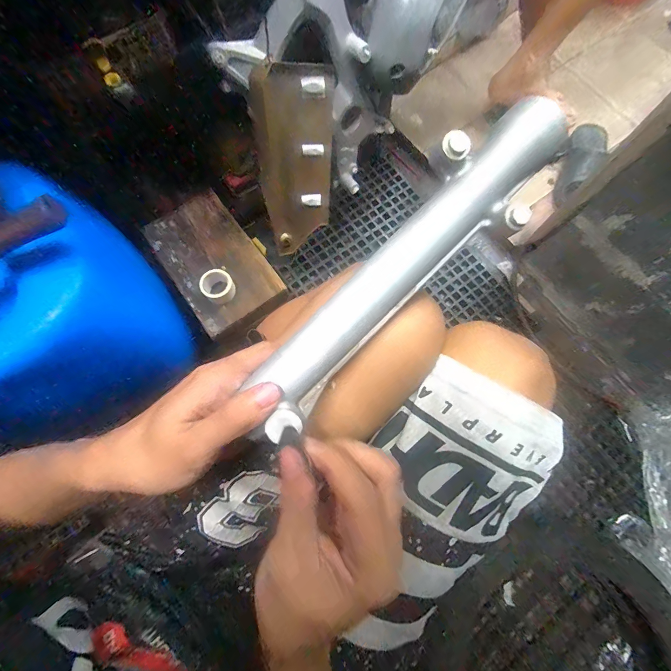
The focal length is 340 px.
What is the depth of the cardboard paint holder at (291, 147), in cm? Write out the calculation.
Edge pixels: (292, 63), (286, 255)
Real size ≈ 35.5 cm
Size in pixels = √((292 - 286)² + (255 - 63)²) = 192 px
Distance = focal length × real size / size in pixels = 340 × 35.5 / 192 = 62.9 cm
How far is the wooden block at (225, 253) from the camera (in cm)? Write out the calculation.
Edge pixels: (178, 206), (257, 325)
Real size ≈ 27.0 cm
Size in pixels = √((257 - 178)² + (325 - 206)²) = 143 px
Distance = focal length × real size / size in pixels = 340 × 27.0 / 143 = 64.2 cm
